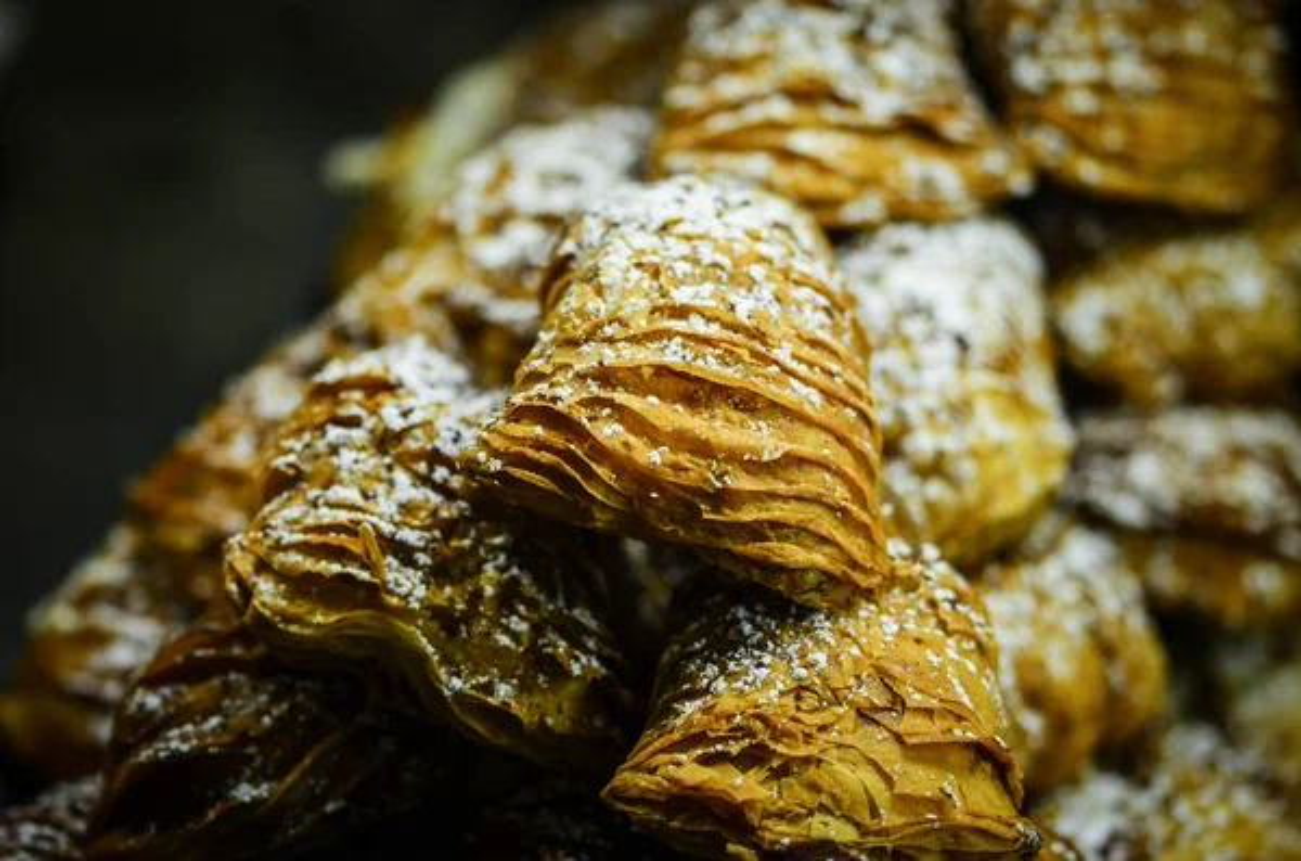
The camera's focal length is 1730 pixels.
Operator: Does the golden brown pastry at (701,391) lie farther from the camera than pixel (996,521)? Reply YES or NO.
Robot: NO
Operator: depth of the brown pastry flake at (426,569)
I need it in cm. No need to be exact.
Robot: 31 centimeters
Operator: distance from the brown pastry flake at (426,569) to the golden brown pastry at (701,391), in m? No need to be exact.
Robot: 0.06 meters
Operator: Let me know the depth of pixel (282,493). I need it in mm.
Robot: 322 millimeters
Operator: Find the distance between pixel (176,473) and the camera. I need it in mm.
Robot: 400 millimeters
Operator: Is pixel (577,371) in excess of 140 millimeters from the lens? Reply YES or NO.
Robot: YES
